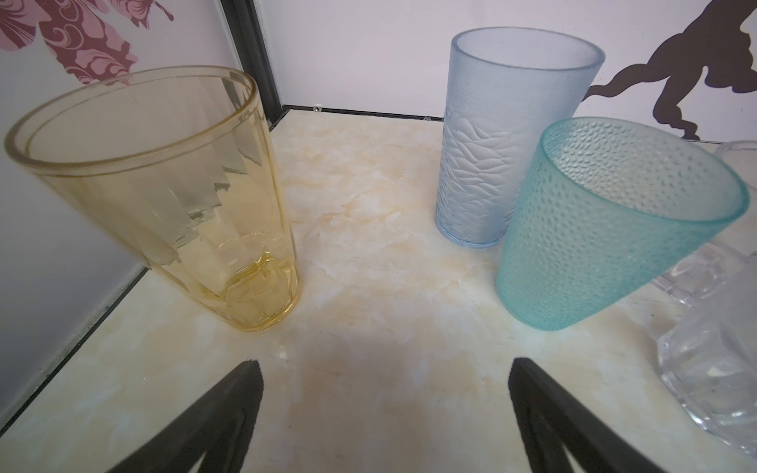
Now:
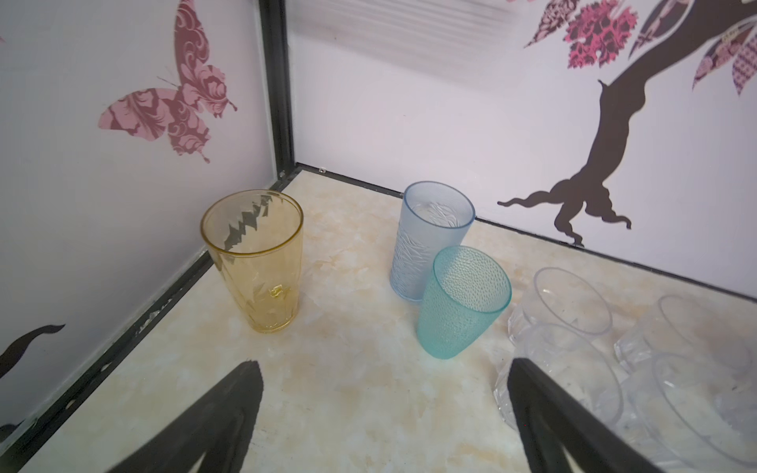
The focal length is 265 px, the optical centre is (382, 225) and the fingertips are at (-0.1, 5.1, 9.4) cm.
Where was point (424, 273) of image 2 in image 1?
[506, 187]
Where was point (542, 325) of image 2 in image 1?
out of view
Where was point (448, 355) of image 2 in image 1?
[565, 321]
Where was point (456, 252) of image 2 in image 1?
[577, 123]
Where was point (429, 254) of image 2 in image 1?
[517, 148]
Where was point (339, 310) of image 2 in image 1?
[367, 278]
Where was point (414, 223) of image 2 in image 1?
[487, 79]
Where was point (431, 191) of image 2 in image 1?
[497, 34]
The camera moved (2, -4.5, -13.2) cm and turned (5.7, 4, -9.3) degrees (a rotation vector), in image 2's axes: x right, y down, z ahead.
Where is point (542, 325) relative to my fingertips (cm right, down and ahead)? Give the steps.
In image 1: out of view, so can't triangulate
Estimated depth ≈ 26.5 cm
Right of the camera ≈ 16.0 cm
Down from the camera ≈ 9.4 cm
Offset = (right, down, depth) − fingertips = (16.0, 9.4, 26.5) − (-0.1, 5.1, 9.4) = (16.1, 4.3, 17.1) cm
Would the fingertips close on that exact spot? no
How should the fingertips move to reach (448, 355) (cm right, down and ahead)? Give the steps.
In image 1: (565, 321)
Lens distortion: small
Corrected for the turn = (565, 321) rotated by (-5.7, -4, 9.3) degrees = (527, 375)
Parallax in x = 527 − 448 = 79 px
Pixels from centre = 527 − 382 = 145 px
Depth = (focal length × move right − pixels from centre × move ahead) ÷ parallax = (265 × 2 − 145 × (-13.2)) ÷ 79 = (530 − (-1914)) ÷ 79 = 2444 ÷ 79 = 30.9 cm
Right of the camera ≈ 7.7 cm
Down from the camera ≈ 14.2 cm
Offset = (right, down, depth) − fingertips = (7.7, 14.2, 30.9) − (-0.1, 5.1, 9.4) = (7.8, 9.1, 21.5) cm
Would the fingertips close on that exact spot? no
